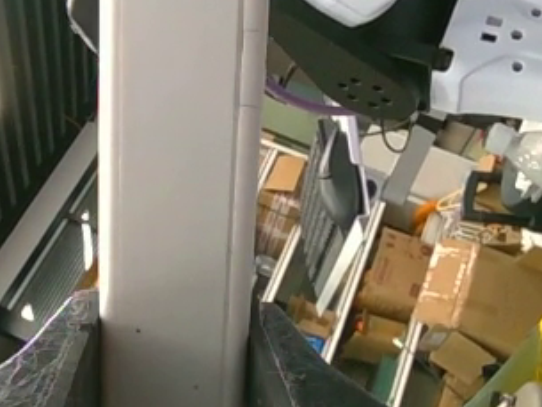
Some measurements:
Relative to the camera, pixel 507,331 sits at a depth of 124.9 in.
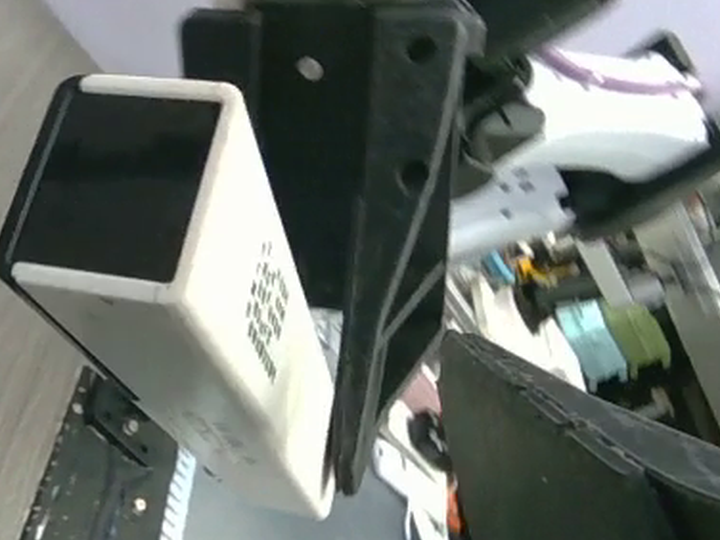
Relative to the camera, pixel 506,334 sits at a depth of 61.9 in.
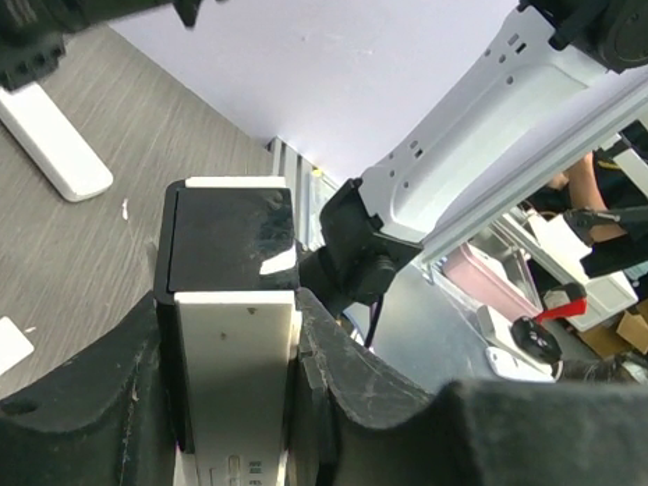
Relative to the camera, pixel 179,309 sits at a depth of 3.7 in.
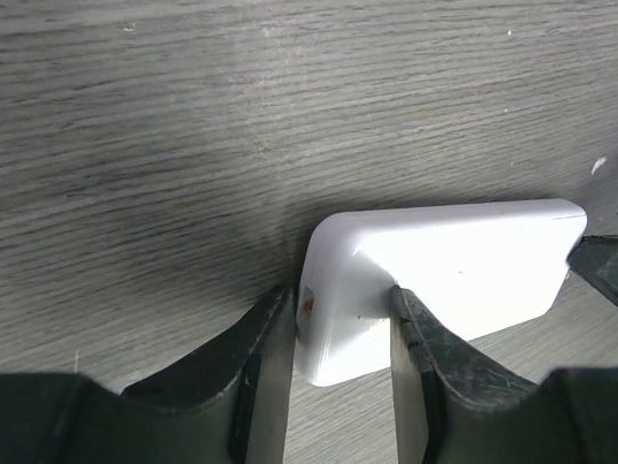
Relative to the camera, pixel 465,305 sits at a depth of 6.8 in.
